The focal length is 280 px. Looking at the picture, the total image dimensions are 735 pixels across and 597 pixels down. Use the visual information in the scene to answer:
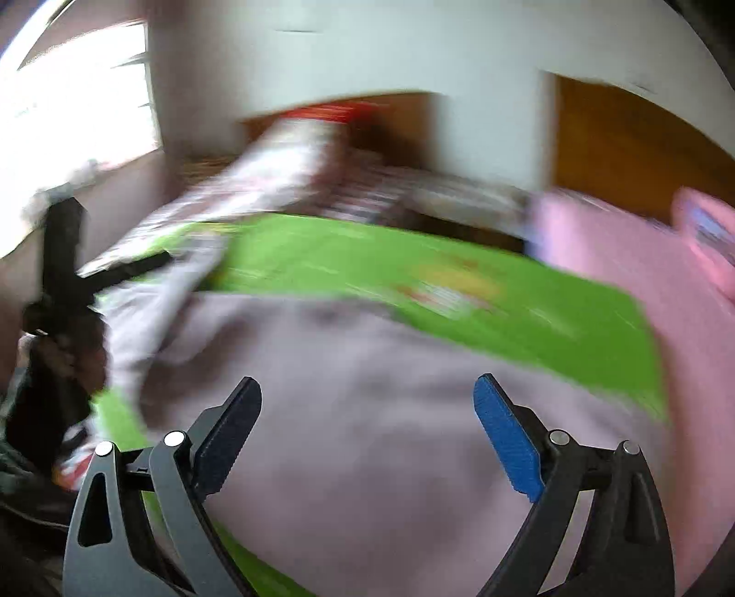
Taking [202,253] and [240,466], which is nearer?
[240,466]

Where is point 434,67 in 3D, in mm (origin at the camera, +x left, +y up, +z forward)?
(-325, 1212, 1040)

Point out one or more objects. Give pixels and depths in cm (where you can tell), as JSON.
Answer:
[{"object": "pink cover", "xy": [620, 257]}, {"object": "bright window", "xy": [78, 106]}, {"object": "green sheet", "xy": [322, 257], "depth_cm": 45.9}]

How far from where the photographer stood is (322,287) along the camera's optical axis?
1.302 feet

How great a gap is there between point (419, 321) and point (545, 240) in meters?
0.797

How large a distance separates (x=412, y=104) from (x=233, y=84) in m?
1.463

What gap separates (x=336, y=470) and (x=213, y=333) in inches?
8.87

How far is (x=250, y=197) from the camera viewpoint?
1.062 metres

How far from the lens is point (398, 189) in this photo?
3.950 ft

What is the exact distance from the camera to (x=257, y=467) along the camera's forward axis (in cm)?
21.2

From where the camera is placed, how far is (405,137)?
136.3 centimetres

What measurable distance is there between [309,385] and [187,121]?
8.543ft

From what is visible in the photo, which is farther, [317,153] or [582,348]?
[317,153]

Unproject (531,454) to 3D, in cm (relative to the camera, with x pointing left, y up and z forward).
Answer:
(-4.7, -4.4, 6.5)

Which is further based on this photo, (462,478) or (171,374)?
(171,374)

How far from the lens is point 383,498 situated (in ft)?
0.607

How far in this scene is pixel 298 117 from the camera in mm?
1284

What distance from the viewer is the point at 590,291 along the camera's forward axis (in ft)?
1.153
